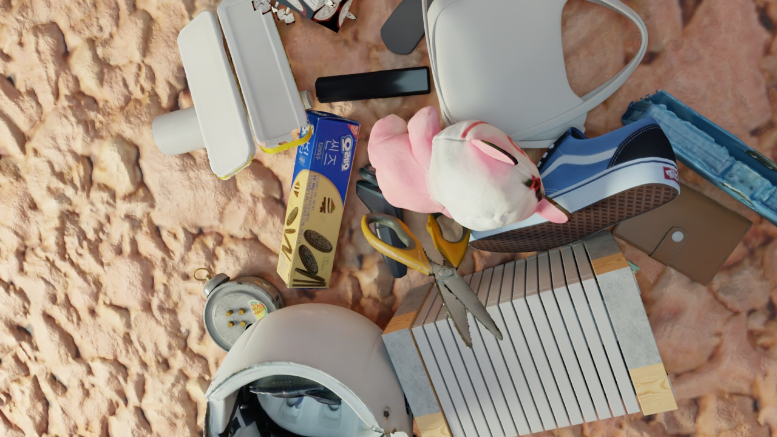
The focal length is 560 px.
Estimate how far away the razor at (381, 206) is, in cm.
67.0
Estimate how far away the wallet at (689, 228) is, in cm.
62.0
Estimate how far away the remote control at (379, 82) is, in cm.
65.2
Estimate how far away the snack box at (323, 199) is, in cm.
66.1
